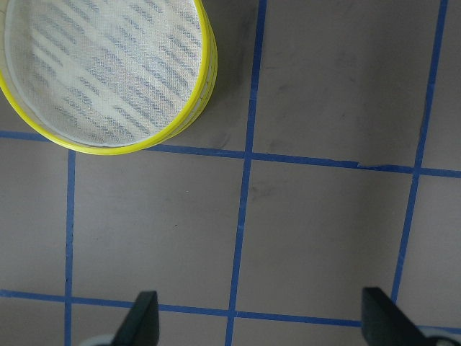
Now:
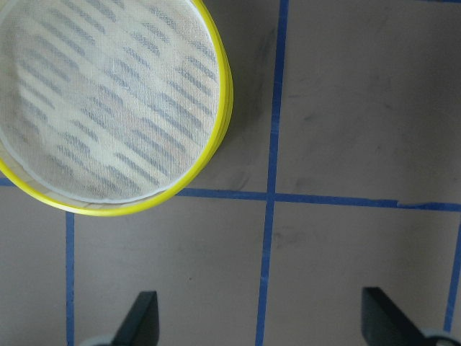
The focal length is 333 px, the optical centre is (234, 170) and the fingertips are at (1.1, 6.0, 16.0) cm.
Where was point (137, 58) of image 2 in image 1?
[135, 25]
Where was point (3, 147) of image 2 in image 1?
[19, 95]
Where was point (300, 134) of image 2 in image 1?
[275, 101]
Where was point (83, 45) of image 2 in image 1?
[89, 13]
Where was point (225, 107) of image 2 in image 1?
[206, 68]
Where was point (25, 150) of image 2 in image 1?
[37, 100]
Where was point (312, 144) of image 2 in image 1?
[285, 110]
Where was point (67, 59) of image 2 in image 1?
[74, 24]
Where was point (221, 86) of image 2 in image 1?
[203, 50]
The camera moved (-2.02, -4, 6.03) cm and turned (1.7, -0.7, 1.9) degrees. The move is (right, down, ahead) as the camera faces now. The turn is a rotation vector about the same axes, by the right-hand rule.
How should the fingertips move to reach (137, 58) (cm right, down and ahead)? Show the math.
In image 1: (135, 25)
Lens distortion: small
With the camera's turn undone = (135, 25) rotated by (-1.7, 0.7, -1.9) degrees = (136, 40)
Parallax in y = 40 − 58 = -18 px
Pixels from centre = 40 − 170 = -130 px
Depth = (focal length × move down − pixels from centre × move ahead) / parallax = (333 × (-4) − (-130) × 6.03) / (-18) = (-1332 − (-783.9)) / (-18) = -548.1 / (-18) = 30.5 cm
Right of the camera = (x − centre x) × depth / focal length = (137 − 234) × 30.5 / 333 = -8.9 cm
Down from the camera = (y − centre y) × depth / focal length = (58 − 170) × 30.5 / 333 = -10.3 cm
From the fingertips = (right, down, depth) − fingertips = (-8.9, -10.3, 30.5) − (1.1, 6.0, 16.0) = (-10.0, -16.3, 14.5) cm
Between the fingers? no
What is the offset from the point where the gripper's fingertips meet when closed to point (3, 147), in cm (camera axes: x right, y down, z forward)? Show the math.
In image 1: (19, 95)
Lens distortion: small
With the camera's turn undone = (19, 95) rotated by (-1.7, 0.7, -1.9) degrees = (24, 113)
Parallax in y = 113 − 147 = -34 px
Pixels from centre = 113 − 170 = -57 px
Depth = (focal length × move down − pixels from centre × move ahead) / parallax = (333 × (-4) − (-57) × 6.03) / (-34) = (-1332 − (-343.71)) / (-34) = -988.29 / (-34) = 29.1 cm
Right of the camera = (x − centre x) × depth / focal length = (3 − 234) × 29.1 / 333 = -20.2 cm
Down from the camera = (y − centre y) × depth / focal length = (147 − 170) × 29.1 / 333 = -2.0 cm
From the fingertips = (right, down, depth) − fingertips = (-20.2, -2.0, 29.1) − (1.1, 6.0, 16.0) = (-21.3, -8.0, 13.1) cm
Between the fingers? no
